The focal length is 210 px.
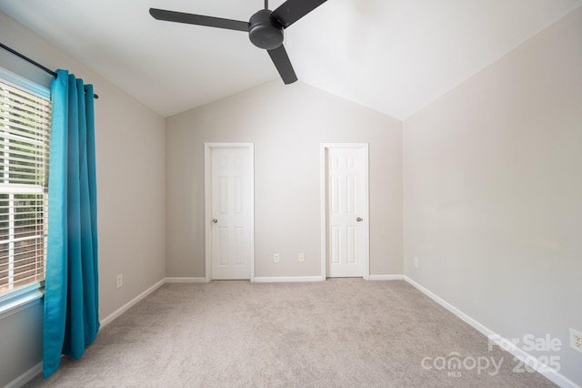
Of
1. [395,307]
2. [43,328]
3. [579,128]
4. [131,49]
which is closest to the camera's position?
[579,128]

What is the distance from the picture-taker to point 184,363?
60.2 inches

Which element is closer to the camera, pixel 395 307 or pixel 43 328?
pixel 43 328

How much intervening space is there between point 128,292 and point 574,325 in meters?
3.63

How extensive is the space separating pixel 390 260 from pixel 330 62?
8.95 feet

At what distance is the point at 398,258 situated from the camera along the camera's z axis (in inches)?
120

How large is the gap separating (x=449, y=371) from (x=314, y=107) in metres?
3.04

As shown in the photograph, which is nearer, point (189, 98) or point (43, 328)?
point (43, 328)

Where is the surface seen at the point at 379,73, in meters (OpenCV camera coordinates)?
(0.97, -1.32, 2.31)

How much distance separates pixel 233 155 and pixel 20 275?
223cm

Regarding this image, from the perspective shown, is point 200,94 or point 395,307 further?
point 200,94

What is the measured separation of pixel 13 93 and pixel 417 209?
3.84 m

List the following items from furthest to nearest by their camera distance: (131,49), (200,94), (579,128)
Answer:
(200,94)
(131,49)
(579,128)

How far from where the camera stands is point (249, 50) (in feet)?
7.39

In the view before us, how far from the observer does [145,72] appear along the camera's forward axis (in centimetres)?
212

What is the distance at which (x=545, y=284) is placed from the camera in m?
1.41

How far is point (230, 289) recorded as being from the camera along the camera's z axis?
9.09ft

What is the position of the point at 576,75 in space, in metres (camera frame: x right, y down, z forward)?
(1.71, -0.71, 1.26)

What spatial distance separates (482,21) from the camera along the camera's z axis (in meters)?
1.48

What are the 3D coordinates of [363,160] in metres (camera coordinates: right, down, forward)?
(1.06, -0.48, 3.08)

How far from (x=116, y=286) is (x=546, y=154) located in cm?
375

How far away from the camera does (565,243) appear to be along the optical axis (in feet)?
4.31

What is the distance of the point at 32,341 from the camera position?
142cm
